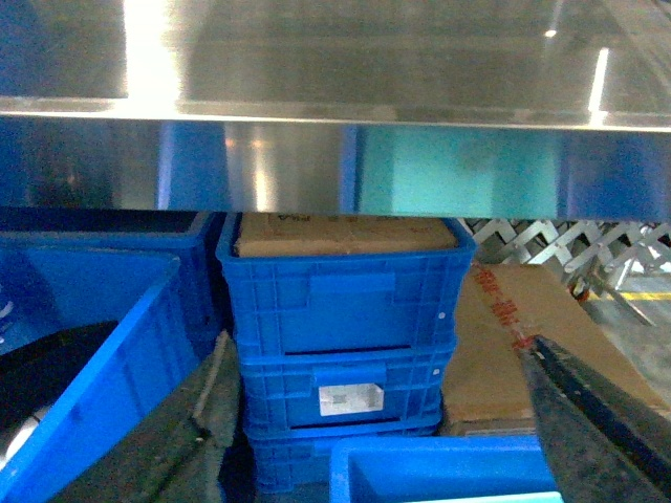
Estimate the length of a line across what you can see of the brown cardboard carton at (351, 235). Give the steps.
True size ≈ 27.7 cm
Edges: (240, 235), (452, 235)
Size in pixels = 452 − 240 = 212 px
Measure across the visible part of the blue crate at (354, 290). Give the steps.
True size ≈ 29.3 cm
Edges: (230, 287), (458, 293)
Size in pixels = √((458 − 230)² + (293 − 287)²) = 228 px
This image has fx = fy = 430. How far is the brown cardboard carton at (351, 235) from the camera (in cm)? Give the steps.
Distance from the camera = focal length × true size / size in pixels = 430 × 27.7 / 212 = 56.2 cm
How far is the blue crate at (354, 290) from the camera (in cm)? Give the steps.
Distance from the camera = focal length × true size / size in pixels = 430 × 29.3 / 228 = 55.3 cm
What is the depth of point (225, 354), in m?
0.089
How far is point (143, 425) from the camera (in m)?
0.071
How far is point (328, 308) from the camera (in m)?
0.547
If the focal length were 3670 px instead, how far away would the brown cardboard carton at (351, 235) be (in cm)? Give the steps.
Distance from the camera = focal length × true size / size in pixels = 3670 × 27.7 / 212 = 479.5 cm
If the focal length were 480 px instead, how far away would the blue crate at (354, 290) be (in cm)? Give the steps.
Distance from the camera = focal length × true size / size in pixels = 480 × 29.3 / 228 = 61.7 cm
